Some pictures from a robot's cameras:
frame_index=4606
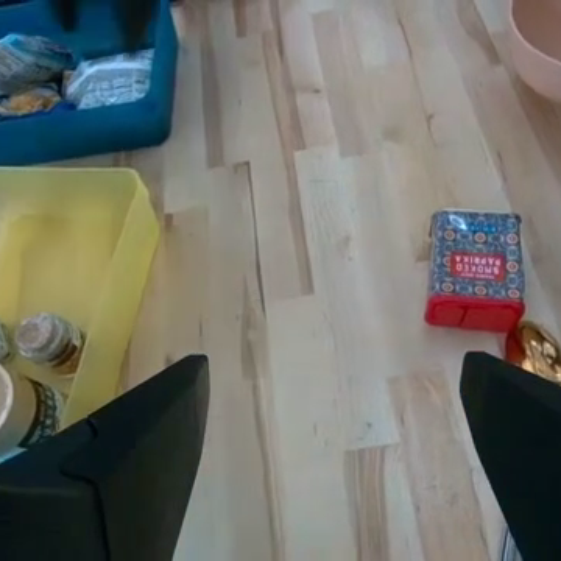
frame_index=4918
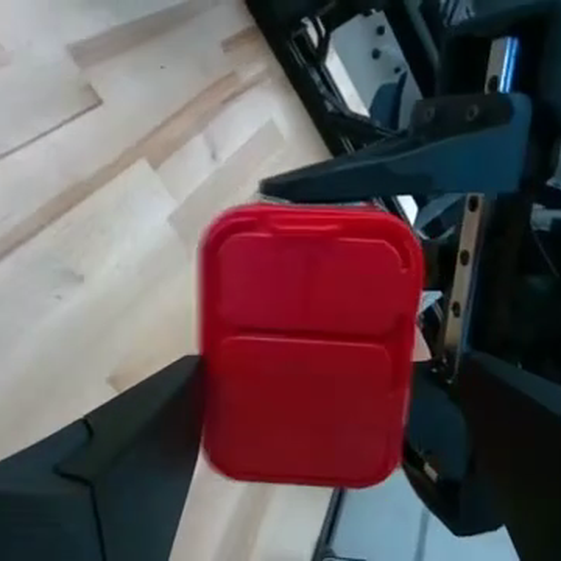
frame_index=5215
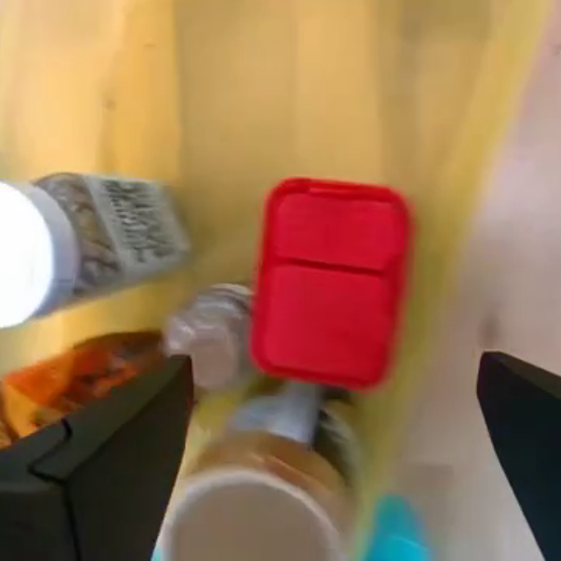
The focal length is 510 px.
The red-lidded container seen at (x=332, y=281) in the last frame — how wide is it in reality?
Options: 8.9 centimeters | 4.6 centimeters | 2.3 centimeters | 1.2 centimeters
4.6 centimeters
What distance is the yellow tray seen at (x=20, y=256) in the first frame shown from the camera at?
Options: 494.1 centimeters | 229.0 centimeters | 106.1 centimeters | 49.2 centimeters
49.2 centimeters
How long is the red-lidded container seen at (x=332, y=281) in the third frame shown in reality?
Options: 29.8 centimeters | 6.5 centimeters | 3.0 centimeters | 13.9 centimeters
6.5 centimeters
